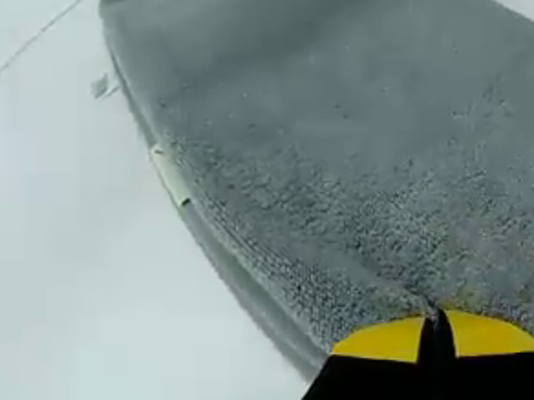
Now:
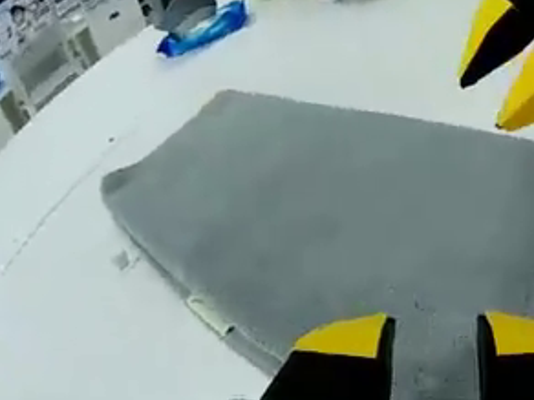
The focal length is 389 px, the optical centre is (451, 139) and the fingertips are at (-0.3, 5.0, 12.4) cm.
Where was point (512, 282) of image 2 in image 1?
out of view
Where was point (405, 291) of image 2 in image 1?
[425, 218]
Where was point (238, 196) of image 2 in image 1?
[252, 40]
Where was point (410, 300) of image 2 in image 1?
[430, 230]
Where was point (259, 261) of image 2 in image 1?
[253, 130]
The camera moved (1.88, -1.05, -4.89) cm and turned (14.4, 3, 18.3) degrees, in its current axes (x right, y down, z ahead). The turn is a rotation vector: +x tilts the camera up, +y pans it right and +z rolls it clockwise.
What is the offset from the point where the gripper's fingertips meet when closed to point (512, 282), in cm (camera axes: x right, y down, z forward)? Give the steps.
Same point in image 1: out of view, so can't triangulate
Depth by eye ~ 17.0 cm
Right of the camera ~ 2.9 cm
Down from the camera ~ 6.6 cm
From the fingertips = (right, down, depth) - fingertips = (2.9, 6.6, 17.0) - (-0.3, 5.0, 12.4) = (3.2, 1.6, 4.6) cm
Between the fingers? no
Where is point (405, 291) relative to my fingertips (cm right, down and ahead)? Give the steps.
Same point in image 1: (425, 218)
Lens distortion: too large to triangulate
Depth by eye ~ 17.5 cm
Right of the camera ~ -2.2 cm
Down from the camera ~ 7.3 cm
From the fingertips = (right, down, depth) - fingertips = (-2.2, 7.3, 17.5) - (-0.3, 5.0, 12.4) = (-1.9, 2.3, 5.1) cm
Between the fingers? no
